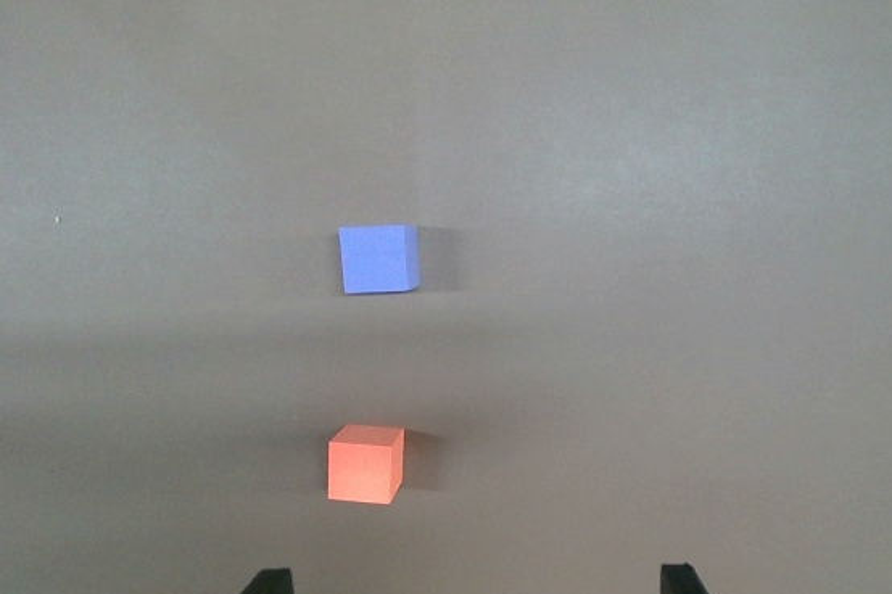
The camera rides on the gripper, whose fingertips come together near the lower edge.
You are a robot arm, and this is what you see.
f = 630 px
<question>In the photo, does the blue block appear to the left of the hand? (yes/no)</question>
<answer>Yes.</answer>
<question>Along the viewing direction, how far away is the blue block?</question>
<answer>Roughly 566 millimetres.</answer>
